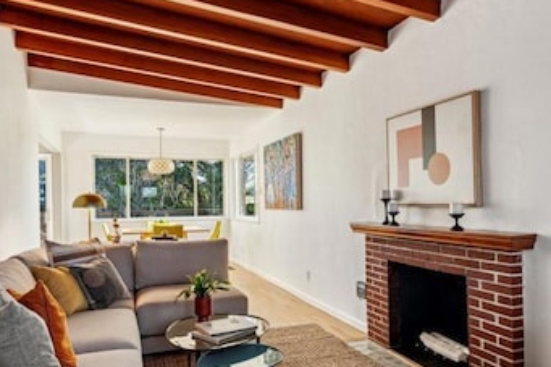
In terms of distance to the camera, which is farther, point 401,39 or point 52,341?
point 401,39

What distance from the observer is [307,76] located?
478 centimetres

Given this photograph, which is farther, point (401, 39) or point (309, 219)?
point (309, 219)

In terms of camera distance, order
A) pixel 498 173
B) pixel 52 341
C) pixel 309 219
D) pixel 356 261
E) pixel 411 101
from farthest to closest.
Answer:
pixel 309 219
pixel 356 261
pixel 411 101
pixel 498 173
pixel 52 341

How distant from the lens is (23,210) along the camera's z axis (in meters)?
4.48

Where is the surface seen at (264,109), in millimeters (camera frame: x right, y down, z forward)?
(-142, -1020, 6260)

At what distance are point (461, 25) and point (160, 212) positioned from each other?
7.24 m

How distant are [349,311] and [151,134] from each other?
5909 mm

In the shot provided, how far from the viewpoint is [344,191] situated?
435 cm

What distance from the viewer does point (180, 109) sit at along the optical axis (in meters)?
6.33

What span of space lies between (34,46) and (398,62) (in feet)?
10.5

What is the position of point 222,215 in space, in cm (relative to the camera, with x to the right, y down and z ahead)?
(-109, 68, 944)

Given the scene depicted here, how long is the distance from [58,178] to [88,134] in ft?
3.12

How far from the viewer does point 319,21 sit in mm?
3410

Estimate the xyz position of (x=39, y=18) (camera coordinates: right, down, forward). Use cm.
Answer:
(-187, -131, 370)

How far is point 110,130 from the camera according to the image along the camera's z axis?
323 inches

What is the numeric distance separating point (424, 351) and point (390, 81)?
2131 millimetres

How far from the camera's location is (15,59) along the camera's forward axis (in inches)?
163

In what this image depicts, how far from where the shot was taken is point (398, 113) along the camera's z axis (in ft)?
11.5

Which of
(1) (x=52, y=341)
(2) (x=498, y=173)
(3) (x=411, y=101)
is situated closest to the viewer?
(1) (x=52, y=341)

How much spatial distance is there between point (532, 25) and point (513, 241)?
118 centimetres

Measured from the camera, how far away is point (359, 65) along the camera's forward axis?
4.10 metres

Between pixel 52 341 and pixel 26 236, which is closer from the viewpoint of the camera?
pixel 52 341
